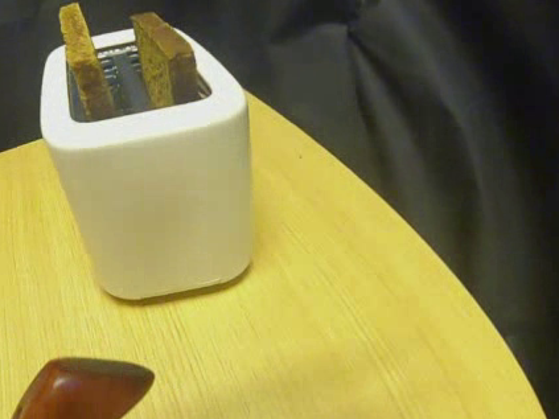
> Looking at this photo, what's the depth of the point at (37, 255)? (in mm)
320
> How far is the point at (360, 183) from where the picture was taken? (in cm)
42.0
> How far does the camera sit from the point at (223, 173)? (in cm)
24.1
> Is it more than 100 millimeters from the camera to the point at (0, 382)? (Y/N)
Y
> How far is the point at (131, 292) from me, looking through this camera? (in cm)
28.0
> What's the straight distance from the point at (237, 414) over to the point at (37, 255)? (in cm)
23.1
